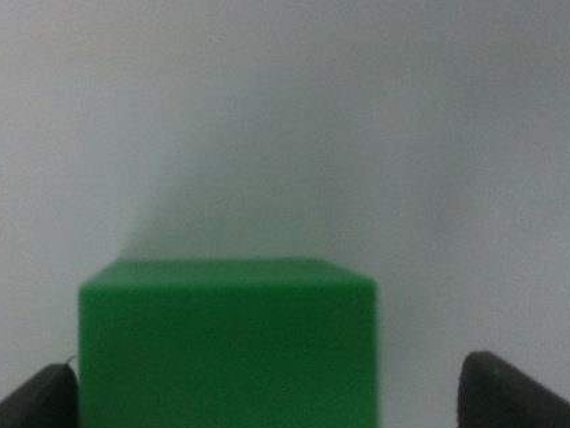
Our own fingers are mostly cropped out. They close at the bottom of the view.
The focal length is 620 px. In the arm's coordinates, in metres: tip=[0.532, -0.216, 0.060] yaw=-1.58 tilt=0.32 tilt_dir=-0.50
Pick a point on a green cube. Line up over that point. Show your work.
Green cube: at (227, 372)
Spot straight below the gripper: (269, 407)
Offset right in the image ≈ -0.009 m
Offset up in the image ≈ 0.010 m
Image right, in the arm's axes = (cos(yaw), sin(yaw)) = (cos(-1.58), sin(-1.58)) = (-0.009, -1.000)
Image up, in the arm's axes = (-sin(yaw), cos(yaw)) = (1.000, -0.009)
Move = offset right * image right + offset up * image up = -0.009 * (-0.009, -1.000) + 0.010 * (1.000, -0.009) = (0.010, 0.009) m
New position = tip + move = (0.532, -0.216) + (0.010, 0.009) = (0.542, -0.207) m
Distance to move = sqrt(0.010^2 + 0.009^2) = 0.013 m
Lined up before the move (within 0.02 m)? 0.013 < 0.02, so yes
